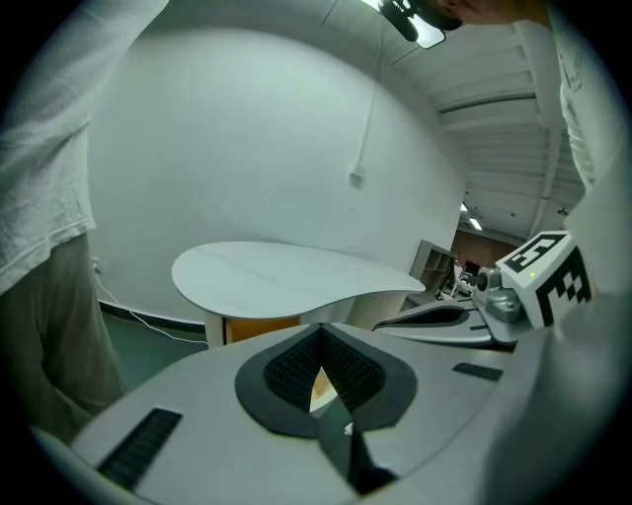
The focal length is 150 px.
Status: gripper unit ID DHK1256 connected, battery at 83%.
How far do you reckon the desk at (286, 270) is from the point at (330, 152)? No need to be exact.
Roughly 0.76 meters.

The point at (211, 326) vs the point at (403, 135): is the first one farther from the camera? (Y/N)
N

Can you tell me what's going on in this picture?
A fisheye view over a grey gripper with black fingers shows a room with a white curved table against a plain wall, a person standing at the left, and a second device with black-and-white markers at the right.

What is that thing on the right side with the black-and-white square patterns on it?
It's a white block with printed fiducial markers, attached to another grey device.

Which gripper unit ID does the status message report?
The gripper unit ID is DHK1256.

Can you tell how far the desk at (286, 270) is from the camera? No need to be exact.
The camera is 0.52 meters from the desk at (286, 270).

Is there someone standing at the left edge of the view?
Yes, a person in a light top and greyish trousers is partly visible there.

